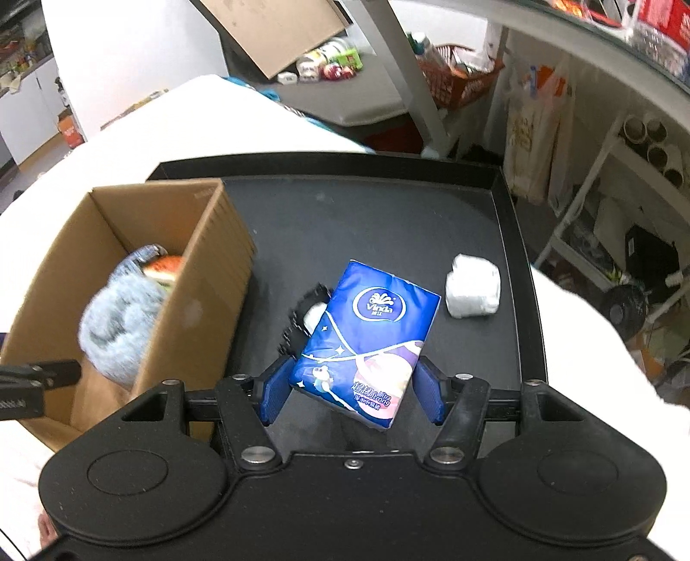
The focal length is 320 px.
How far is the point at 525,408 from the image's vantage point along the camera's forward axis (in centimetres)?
7.3

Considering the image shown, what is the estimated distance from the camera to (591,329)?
22.2cm

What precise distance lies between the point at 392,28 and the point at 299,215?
0.29 m

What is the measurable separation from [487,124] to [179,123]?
2.262 feet

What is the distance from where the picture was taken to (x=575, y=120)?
1.327 feet

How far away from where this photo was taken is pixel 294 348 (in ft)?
0.72

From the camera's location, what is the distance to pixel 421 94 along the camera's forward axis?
457mm

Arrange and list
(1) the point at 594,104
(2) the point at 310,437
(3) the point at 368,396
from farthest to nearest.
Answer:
1. (1) the point at 594,104
2. (2) the point at 310,437
3. (3) the point at 368,396

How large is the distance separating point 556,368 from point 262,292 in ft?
0.81

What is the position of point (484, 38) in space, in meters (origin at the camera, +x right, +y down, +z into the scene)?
(0.291, -0.553, 0.513)

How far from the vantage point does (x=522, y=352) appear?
0.22 meters

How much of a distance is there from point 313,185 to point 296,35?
1.897 ft

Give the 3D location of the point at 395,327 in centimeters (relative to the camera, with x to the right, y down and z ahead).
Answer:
(1.7, 1.6, 12.8)

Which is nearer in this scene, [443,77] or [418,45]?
[418,45]

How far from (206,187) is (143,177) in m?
0.27

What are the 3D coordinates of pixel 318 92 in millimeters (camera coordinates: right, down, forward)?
(-69, -390, 559)

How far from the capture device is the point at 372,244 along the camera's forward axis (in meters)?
0.28

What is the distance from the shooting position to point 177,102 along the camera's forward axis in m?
0.51

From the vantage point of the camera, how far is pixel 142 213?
0.725 feet

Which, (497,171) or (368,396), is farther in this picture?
(497,171)

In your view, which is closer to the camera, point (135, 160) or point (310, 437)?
point (310, 437)

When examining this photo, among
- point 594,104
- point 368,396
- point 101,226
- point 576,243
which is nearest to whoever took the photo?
point 368,396

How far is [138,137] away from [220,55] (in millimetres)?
1210
